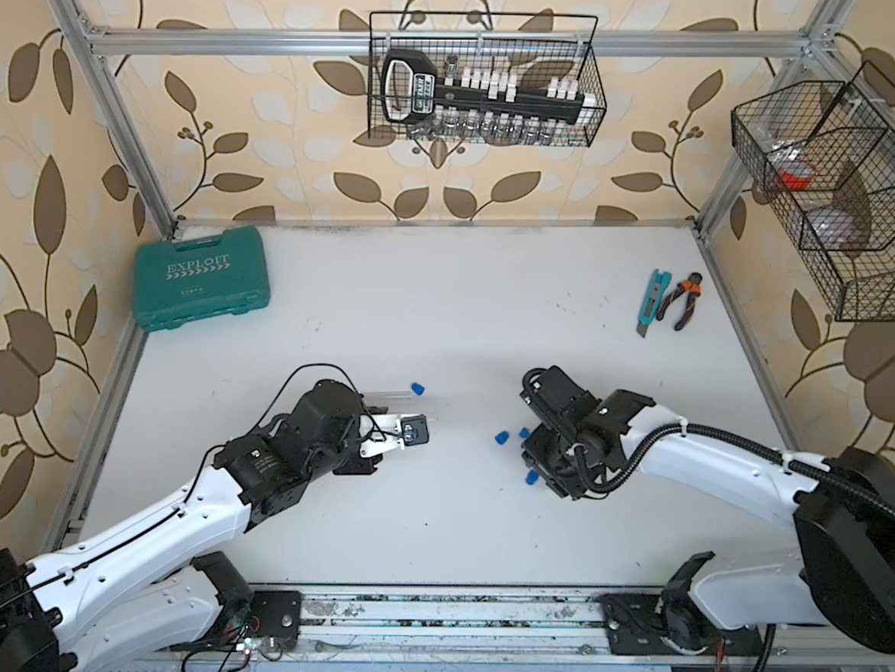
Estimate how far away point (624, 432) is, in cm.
59.8
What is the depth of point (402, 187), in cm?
119.2
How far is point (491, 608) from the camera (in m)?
0.775
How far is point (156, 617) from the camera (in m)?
0.564
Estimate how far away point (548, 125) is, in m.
0.879
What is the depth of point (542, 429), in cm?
80.0
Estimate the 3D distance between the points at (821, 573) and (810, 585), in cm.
2.6
